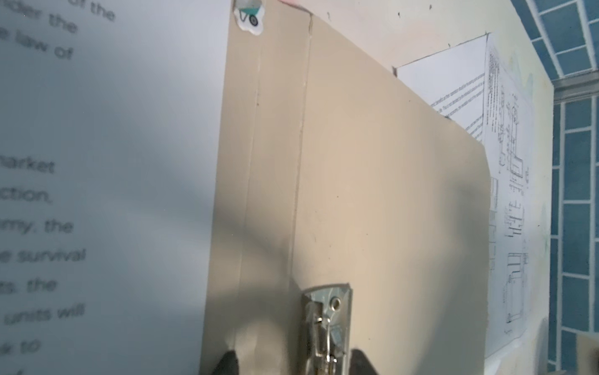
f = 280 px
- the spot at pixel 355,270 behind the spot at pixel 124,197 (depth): 61 millimetres.
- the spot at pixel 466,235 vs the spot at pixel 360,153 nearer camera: The spot at pixel 360,153.
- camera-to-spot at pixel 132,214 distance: 75 millimetres.
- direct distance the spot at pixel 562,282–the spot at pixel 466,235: 492 millimetres.
